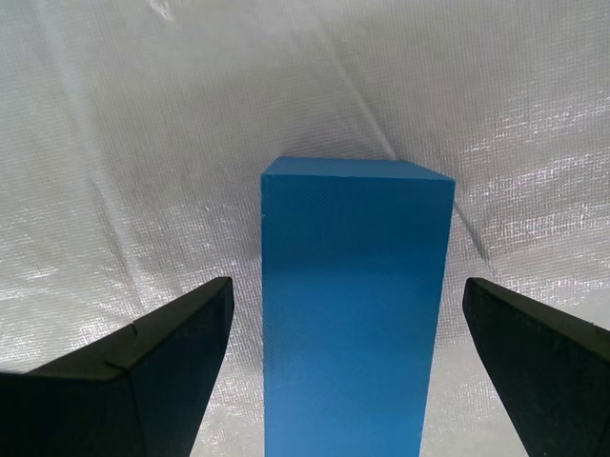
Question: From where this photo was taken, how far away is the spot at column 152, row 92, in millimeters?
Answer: 105 mm

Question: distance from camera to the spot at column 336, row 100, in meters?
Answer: 0.105 m

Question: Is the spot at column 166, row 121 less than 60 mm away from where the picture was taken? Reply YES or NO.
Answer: NO

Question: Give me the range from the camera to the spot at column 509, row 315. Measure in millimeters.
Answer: 84 mm

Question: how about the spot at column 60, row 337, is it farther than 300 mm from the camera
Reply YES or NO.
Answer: NO

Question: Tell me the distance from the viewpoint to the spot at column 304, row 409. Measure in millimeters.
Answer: 90 mm

